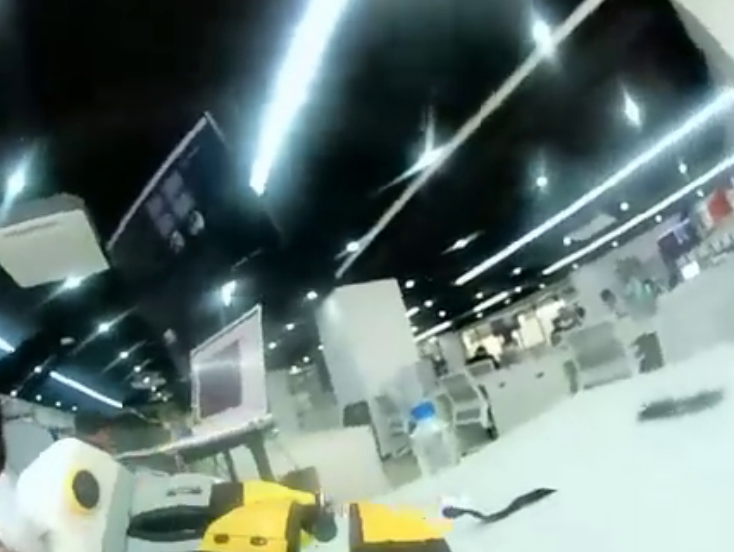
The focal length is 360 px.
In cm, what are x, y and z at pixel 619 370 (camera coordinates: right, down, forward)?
(159.9, 51.7, 183.4)

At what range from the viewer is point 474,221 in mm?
4838

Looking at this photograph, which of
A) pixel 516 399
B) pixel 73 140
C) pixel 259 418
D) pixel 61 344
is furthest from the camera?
pixel 61 344

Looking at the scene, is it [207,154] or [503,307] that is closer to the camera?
[207,154]

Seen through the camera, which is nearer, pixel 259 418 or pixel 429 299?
pixel 259 418

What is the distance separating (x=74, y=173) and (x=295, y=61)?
1754 millimetres

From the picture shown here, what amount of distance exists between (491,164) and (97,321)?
5.041 metres

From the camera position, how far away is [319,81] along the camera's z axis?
229.1 cm

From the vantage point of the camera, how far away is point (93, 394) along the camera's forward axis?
13.853ft

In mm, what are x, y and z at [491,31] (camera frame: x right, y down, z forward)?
(939, -1814, 2129)

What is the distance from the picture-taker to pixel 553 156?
12.448 ft

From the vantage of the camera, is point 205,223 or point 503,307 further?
point 503,307

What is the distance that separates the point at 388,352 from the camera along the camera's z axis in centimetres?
479.4

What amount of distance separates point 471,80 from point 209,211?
2593mm

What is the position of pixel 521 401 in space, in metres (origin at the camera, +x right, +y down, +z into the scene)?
(1.203, 0.916, 2.506)

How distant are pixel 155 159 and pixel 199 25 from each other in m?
1.084

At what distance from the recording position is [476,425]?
3.010 meters

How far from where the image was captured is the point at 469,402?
9.989ft

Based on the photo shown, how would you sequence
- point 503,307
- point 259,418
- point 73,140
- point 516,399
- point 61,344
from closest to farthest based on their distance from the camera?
1. point 259,418
2. point 73,140
3. point 516,399
4. point 61,344
5. point 503,307

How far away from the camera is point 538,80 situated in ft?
8.849

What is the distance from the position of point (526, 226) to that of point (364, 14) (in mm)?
3936

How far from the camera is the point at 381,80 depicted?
2.428 m

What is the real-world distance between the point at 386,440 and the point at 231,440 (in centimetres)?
381.2
